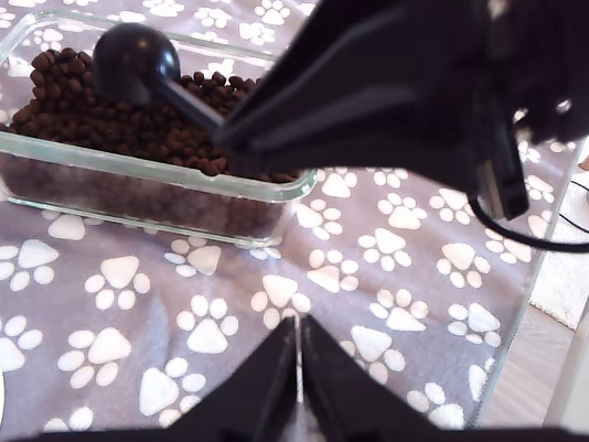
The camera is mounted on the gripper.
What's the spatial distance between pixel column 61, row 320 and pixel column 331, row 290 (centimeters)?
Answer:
Around 14.4 cm.
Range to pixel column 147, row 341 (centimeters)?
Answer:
The depth is 24.8 cm.
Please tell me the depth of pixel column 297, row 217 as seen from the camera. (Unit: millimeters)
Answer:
The camera is 318 mm from pixel column 297, row 217.
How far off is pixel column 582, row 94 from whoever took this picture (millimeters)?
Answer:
Looks like 141 mm.
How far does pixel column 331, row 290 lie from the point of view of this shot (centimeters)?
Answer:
Its depth is about 28.7 cm.
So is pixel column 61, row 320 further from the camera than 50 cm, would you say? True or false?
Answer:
False
